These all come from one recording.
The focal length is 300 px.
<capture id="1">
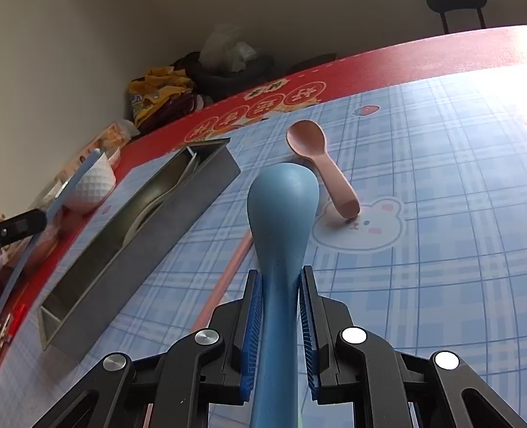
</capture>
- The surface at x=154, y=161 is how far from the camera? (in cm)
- 55.2 cm
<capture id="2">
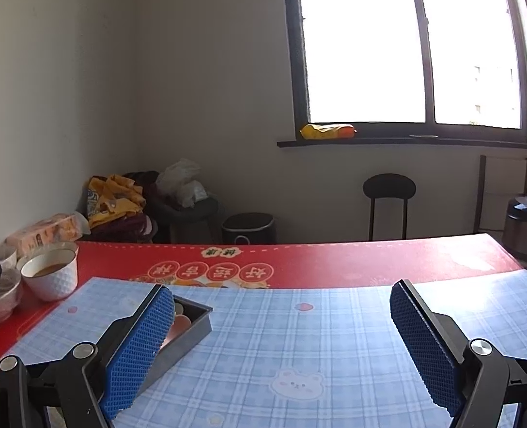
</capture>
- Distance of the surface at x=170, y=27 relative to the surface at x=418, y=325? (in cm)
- 166.3 cm
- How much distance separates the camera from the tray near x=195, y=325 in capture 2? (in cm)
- 39.7 cm
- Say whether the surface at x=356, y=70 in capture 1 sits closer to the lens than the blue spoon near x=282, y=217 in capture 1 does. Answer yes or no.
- No
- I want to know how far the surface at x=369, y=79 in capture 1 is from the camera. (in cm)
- 36.9 cm
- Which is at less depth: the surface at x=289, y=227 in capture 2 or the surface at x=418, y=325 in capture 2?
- The surface at x=418, y=325 in capture 2
